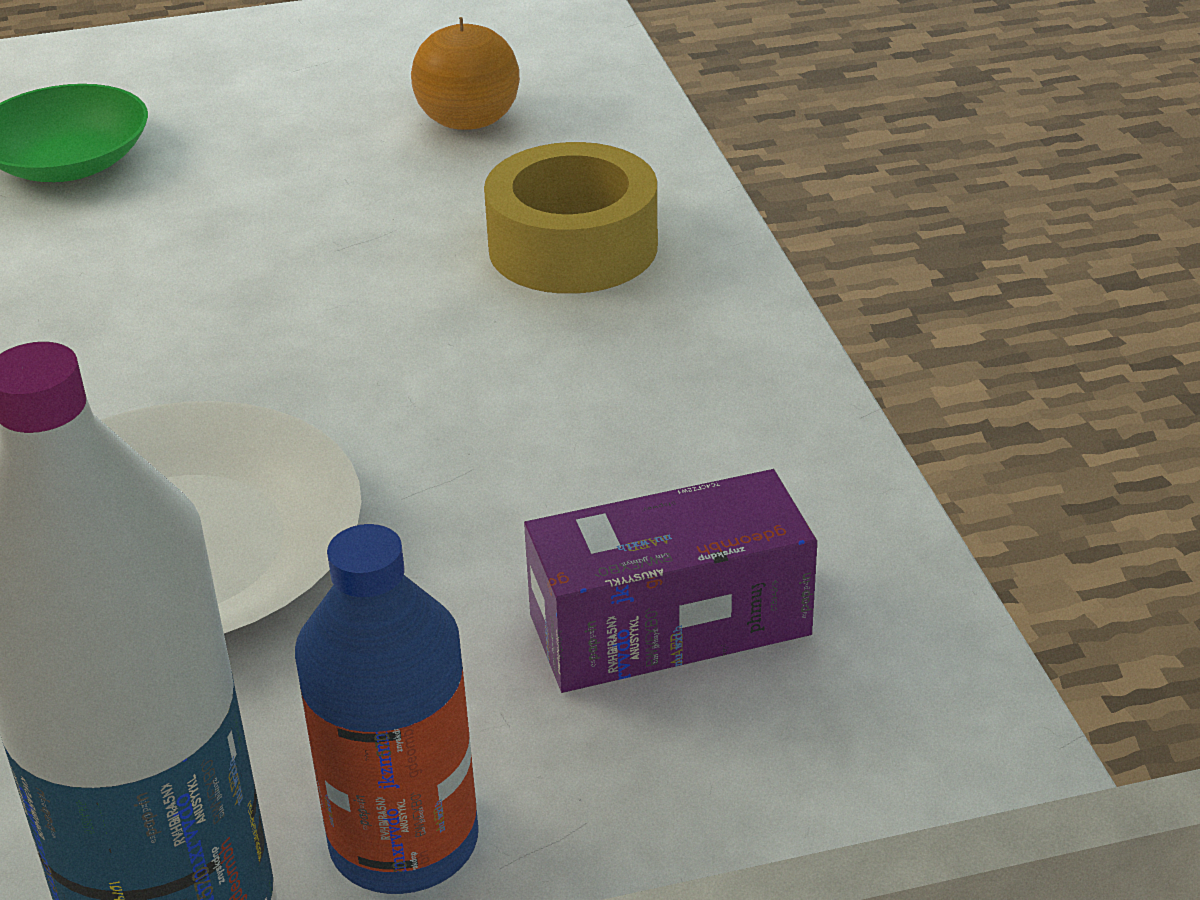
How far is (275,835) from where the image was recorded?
871mm

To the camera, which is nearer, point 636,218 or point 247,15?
point 636,218

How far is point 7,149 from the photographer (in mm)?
1373

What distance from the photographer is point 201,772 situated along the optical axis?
0.710m

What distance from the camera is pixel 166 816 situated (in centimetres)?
70.8

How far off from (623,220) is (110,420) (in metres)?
0.341

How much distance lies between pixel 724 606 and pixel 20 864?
0.350 metres

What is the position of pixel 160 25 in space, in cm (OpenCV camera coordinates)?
(-35.9, -34.7, 155.1)

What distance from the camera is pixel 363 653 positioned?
76.7cm

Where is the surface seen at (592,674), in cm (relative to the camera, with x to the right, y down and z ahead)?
(-0.4, 11.1, 93.6)

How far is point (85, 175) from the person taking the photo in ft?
4.384

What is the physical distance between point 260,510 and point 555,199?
347 millimetres

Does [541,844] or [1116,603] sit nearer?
[541,844]

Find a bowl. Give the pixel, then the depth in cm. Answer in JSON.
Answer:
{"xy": [68, 131], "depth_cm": 140.1}

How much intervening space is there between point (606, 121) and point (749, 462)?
416 millimetres

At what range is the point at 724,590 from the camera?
928 millimetres

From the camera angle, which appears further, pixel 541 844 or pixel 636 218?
pixel 636 218

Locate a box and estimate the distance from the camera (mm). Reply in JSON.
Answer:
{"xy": [670, 579], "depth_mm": 913}

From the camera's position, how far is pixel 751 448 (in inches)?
42.87
